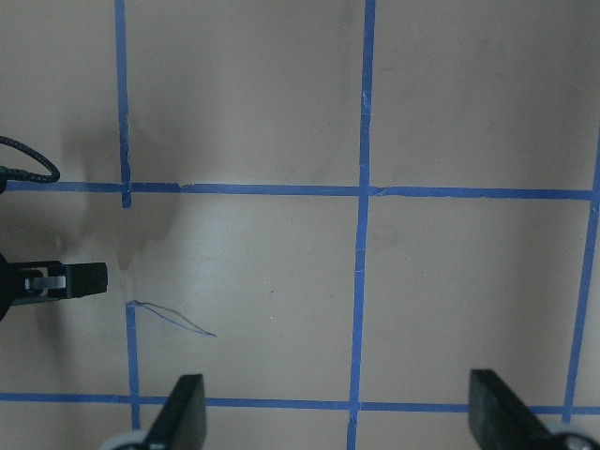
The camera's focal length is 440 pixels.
Is the surface at (262, 411) located more distant from the camera compared to the surface at (372, 29)? Yes
Work out how far the surface at (262, 411) is from the surface at (247, 366). 5.7 centimeters or so.
More than 20 centimeters between the camera and the surface at (463, 245)? Yes
Range to the surface at (247, 366)? The surface at (247, 366) sits about 48.2 centimeters away.
